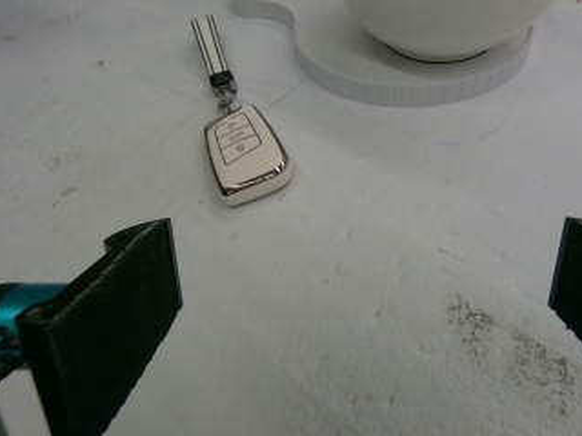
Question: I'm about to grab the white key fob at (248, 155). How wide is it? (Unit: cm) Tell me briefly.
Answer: To fit around the white key fob at (248, 155), the fingers should spread 3.7 centimetres.

